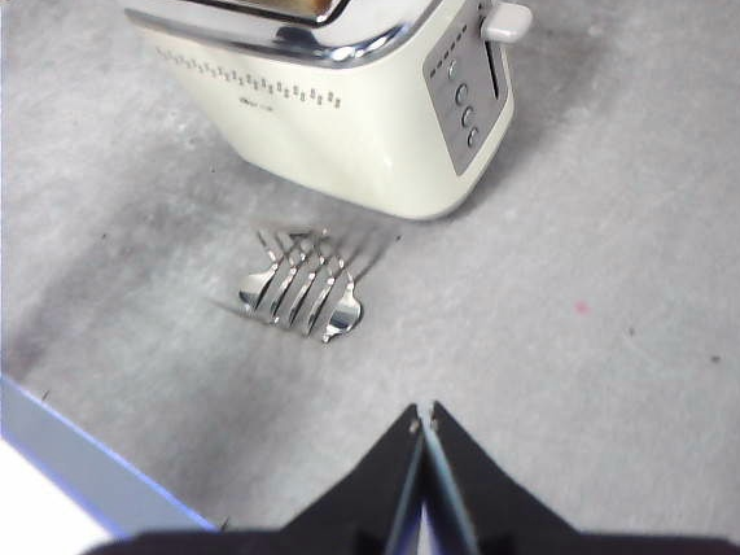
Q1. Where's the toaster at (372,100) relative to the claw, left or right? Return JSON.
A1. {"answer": "left"}

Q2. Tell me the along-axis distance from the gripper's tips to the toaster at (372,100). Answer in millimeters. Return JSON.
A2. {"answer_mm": 260}

